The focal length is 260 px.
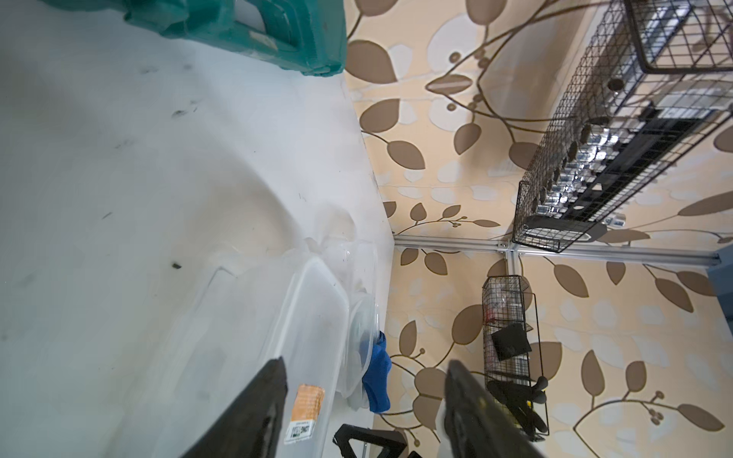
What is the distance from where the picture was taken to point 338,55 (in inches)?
10.31

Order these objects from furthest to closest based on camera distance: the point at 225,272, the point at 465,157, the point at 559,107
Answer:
the point at 465,157
the point at 559,107
the point at 225,272

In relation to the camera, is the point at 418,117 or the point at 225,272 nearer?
the point at 225,272

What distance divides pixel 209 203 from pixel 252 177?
5.0 centimetres

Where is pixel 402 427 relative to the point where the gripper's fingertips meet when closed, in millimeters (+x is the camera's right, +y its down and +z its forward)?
(110, 502, 664)

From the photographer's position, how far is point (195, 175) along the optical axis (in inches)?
6.80

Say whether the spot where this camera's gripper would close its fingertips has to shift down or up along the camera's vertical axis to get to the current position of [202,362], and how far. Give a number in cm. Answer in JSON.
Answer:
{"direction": "down", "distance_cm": 4.0}

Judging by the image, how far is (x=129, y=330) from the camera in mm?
140

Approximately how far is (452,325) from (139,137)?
34.86 inches

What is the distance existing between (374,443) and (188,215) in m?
0.301

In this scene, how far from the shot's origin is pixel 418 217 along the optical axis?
2.752 ft

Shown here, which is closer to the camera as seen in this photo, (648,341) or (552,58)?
(552,58)

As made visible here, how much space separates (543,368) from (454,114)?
0.721 metres

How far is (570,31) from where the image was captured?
350 millimetres

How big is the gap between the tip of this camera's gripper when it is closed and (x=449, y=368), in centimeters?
3.0

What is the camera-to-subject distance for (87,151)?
120mm

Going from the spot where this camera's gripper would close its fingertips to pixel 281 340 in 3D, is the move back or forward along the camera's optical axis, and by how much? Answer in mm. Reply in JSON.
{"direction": "forward", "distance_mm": 51}

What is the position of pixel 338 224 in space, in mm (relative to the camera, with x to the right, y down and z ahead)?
(-45, -6, 423)

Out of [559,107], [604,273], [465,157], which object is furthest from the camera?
[604,273]

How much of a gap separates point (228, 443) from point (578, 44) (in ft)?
1.754

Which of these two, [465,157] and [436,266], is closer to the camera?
[465,157]

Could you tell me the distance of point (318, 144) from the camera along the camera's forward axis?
34.1 centimetres

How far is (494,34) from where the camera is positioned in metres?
0.367

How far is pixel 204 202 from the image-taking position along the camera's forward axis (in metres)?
0.180

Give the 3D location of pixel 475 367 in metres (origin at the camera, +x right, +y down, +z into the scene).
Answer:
(0.336, 0.396, 0.781)

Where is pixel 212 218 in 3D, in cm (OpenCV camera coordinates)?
(-11.2, -0.7, 18.7)

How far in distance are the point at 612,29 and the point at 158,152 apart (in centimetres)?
50.3
